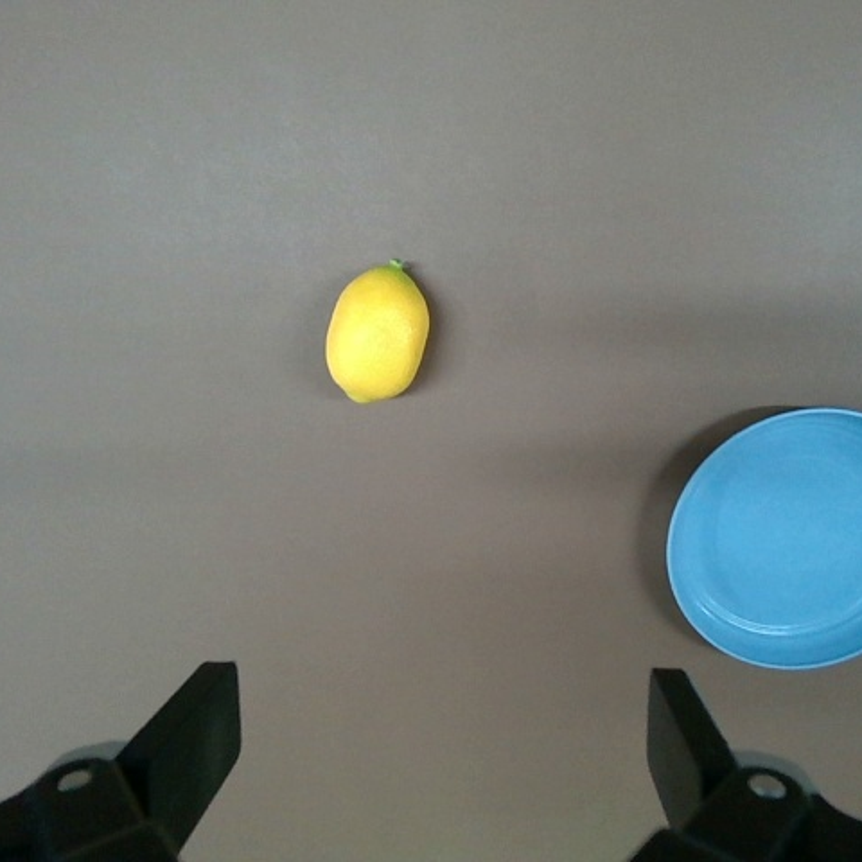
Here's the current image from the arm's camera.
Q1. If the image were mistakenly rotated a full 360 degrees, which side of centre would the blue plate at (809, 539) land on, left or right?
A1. right

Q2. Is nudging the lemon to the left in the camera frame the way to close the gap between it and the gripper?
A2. no

